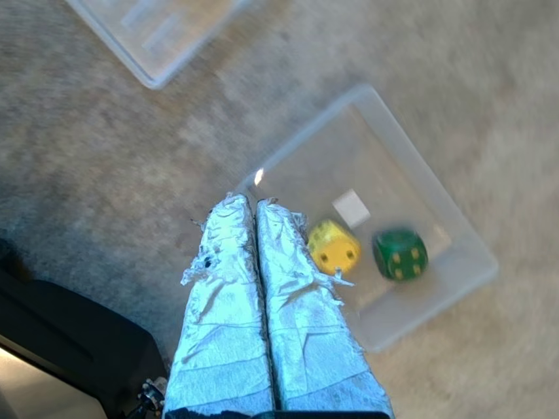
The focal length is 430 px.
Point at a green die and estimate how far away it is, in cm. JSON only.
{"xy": [399, 250], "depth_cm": 48.9}
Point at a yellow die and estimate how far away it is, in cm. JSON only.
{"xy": [332, 244], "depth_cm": 48.4}
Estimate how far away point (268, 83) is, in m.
0.475
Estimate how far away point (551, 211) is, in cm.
52.4
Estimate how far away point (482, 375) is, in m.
0.615
